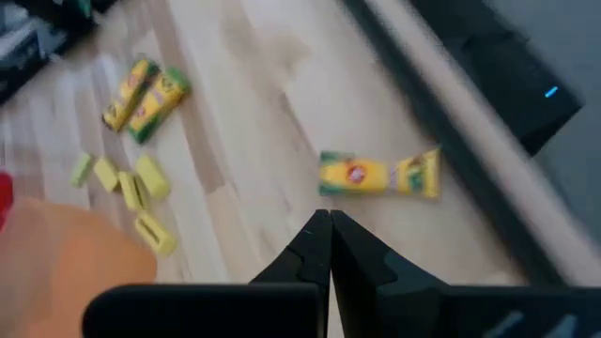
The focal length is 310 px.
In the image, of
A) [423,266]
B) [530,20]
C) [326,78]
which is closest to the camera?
[423,266]

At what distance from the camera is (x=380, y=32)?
0.906 feet

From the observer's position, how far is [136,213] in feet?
1.198

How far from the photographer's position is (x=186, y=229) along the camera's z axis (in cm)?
33.0

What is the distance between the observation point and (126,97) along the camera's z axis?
39.5cm

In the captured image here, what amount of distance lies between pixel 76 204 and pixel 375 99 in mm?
415

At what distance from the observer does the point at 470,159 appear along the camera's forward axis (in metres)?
0.224

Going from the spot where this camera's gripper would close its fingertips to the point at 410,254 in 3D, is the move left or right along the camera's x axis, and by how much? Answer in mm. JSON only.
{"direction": "right", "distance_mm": 75}

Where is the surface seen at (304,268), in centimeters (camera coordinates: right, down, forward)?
(0.1, 2.1, 6.4)

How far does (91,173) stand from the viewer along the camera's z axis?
0.415m

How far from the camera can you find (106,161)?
396 millimetres

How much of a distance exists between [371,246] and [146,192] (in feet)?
1.163

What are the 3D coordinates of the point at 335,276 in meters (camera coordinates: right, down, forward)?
(0.010, 0.031, 0.090)

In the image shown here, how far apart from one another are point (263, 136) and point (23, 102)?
502 mm

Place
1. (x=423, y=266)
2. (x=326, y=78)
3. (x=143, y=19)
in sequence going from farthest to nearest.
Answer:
(x=143, y=19) > (x=326, y=78) > (x=423, y=266)

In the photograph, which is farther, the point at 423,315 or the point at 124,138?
the point at 124,138

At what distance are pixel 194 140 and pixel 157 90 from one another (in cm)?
8.4

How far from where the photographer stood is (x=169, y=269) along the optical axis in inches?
12.91

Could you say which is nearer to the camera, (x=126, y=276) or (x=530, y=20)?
(x=126, y=276)

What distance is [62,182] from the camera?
43.8 centimetres

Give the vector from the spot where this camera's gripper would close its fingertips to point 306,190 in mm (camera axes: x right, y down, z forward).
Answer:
(-5, 1, 175)

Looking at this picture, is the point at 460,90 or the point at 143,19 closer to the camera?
the point at 460,90

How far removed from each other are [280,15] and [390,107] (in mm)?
174

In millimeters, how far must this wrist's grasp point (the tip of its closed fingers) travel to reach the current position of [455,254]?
162

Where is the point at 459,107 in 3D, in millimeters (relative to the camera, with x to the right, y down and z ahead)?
(123, -48, 236)

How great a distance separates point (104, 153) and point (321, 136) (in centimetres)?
31.4

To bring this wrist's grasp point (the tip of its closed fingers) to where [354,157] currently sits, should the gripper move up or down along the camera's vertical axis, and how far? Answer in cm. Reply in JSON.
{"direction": "up", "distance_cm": 3.0}
